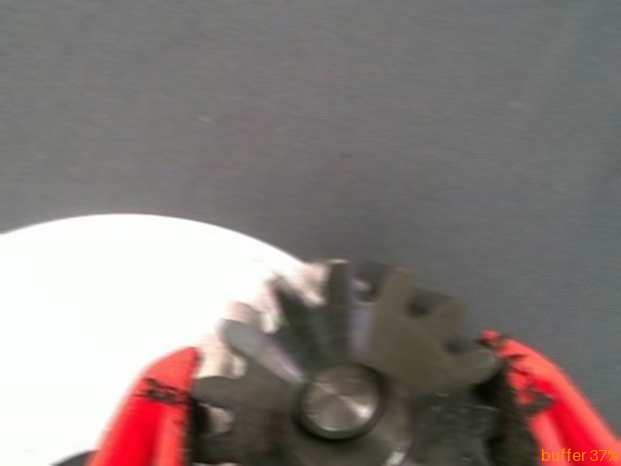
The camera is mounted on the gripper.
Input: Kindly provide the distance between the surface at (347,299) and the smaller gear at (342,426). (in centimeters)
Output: approximately 1.7 cm
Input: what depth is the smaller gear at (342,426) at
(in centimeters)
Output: approximately 8.3 cm
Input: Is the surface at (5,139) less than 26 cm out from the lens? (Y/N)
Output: Y
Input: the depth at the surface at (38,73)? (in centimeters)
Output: approximately 12.3 cm
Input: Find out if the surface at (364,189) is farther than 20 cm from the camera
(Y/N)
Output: N
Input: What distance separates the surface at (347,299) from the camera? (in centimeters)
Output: approximately 8.1 cm
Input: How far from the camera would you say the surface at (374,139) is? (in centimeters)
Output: approximately 13.6 cm
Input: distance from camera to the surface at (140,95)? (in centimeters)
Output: approximately 12.8 cm
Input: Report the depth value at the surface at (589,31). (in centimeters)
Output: approximately 14.2 cm
